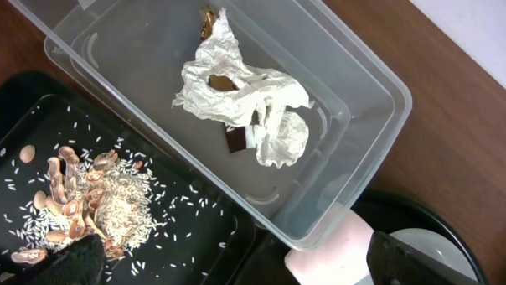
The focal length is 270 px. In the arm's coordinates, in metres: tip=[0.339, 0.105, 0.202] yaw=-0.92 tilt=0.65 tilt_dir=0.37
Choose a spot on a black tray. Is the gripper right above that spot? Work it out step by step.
Black tray: at (23, 118)
Where the gripper would land: (197, 212)
Gap right in the image ≈ -0.178 m
Gap up in the image ≈ 0.093 m
Image right, in the arm's axes = (cos(yaw), sin(yaw)) = (cos(-0.92), sin(-0.92)) = (0.606, -0.796)
Image up, in the arm's axes = (-sin(yaw), cos(yaw)) = (0.796, 0.606)
Move = gap right * image right + gap up * image up = -0.178 * (0.606, -0.796) + 0.093 * (0.796, 0.606) = (-0.034, 0.198) m
New position = tip + move = (0.339, 0.105) + (-0.034, 0.198) = (0.305, 0.303) m
Length of the move = sqrt((-0.034)^2 + 0.198^2) = 0.201 m
Lined up (within 0.02 m)? 0.201 >= 0.02, so no
